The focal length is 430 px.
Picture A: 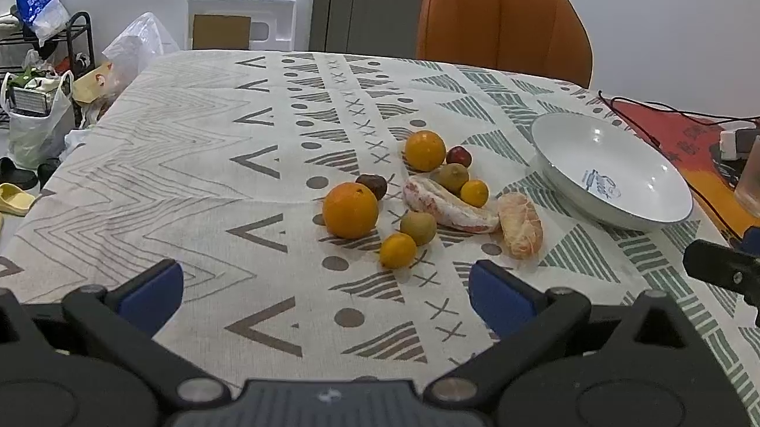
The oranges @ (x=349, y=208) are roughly 0.04 metres across.
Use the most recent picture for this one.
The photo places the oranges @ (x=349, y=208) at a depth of 0.31 metres.
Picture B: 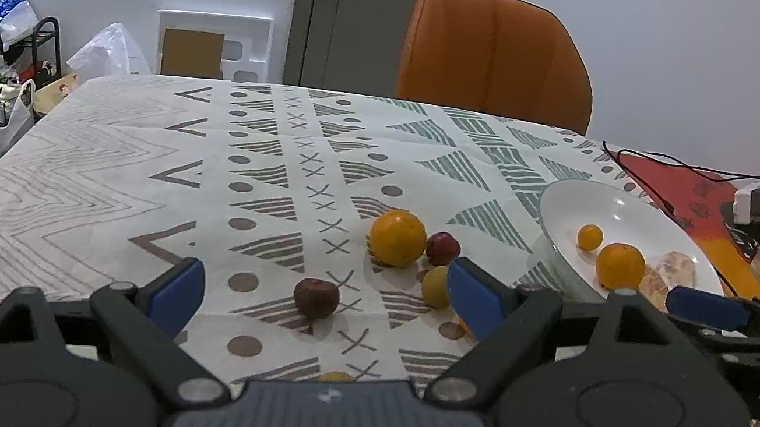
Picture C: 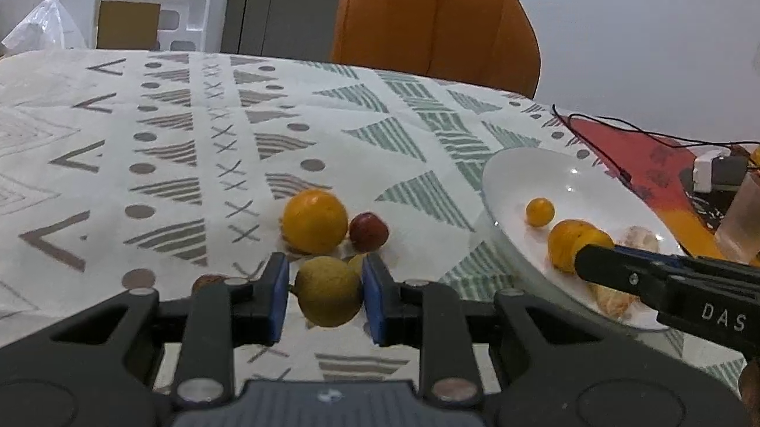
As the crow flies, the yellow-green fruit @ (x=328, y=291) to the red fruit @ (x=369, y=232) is 0.14 metres.
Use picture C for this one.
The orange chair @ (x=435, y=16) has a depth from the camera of 0.81 metres.
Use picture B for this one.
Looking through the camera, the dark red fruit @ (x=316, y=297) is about 0.24 metres away.
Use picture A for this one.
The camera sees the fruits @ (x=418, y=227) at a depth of 0.31 metres.
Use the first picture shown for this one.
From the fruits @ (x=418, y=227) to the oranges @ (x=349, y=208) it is 0.05 metres.
